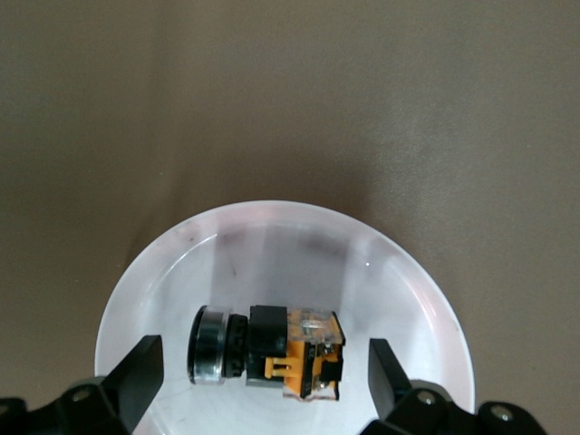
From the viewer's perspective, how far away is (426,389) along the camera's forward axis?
10.6 centimetres

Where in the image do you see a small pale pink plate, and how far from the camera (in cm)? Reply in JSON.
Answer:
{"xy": [163, 272], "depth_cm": 18.1}

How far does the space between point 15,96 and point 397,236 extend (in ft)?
0.70

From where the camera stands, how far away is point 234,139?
17.6 cm

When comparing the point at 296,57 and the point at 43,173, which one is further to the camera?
the point at 43,173

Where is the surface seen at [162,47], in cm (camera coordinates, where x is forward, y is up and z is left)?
(17.5, 8.6, 6.5)

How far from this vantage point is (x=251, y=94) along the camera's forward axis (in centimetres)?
17.3

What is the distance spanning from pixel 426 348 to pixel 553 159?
0.11 meters

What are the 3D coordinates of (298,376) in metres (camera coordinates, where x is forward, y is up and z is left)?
(0.147, -0.066, -0.003)

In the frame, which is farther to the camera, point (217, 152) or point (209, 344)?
point (217, 152)

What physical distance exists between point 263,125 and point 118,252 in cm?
10.4

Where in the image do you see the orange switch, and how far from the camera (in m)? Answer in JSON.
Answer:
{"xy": [268, 353], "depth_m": 0.147}

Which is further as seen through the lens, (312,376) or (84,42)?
(84,42)

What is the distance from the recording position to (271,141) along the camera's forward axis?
17.4cm

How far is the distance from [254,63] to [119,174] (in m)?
0.09

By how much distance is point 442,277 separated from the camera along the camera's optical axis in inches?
6.74

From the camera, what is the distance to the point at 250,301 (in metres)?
0.18

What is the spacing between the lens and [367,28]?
0.535 ft

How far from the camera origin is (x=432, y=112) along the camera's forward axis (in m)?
0.16
